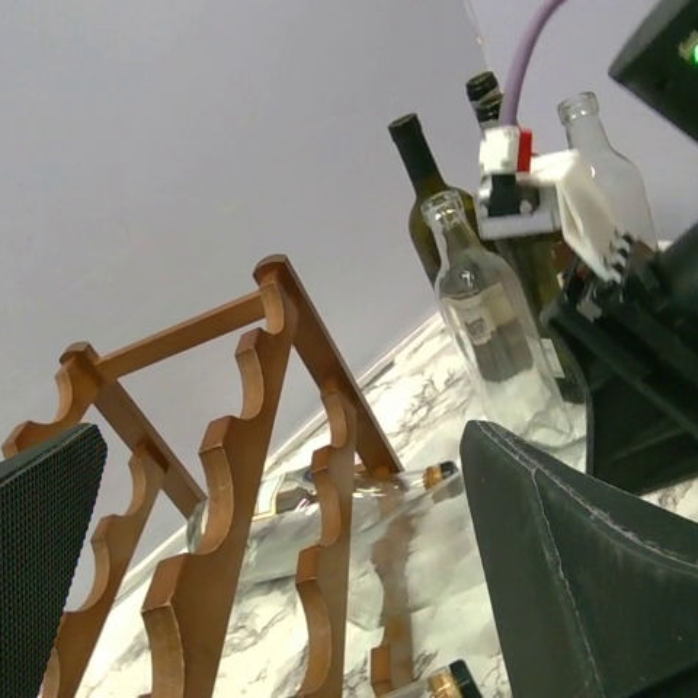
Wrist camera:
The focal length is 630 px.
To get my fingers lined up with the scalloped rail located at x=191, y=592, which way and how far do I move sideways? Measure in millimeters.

left: 42

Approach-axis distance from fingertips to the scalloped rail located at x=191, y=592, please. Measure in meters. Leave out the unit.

0.011

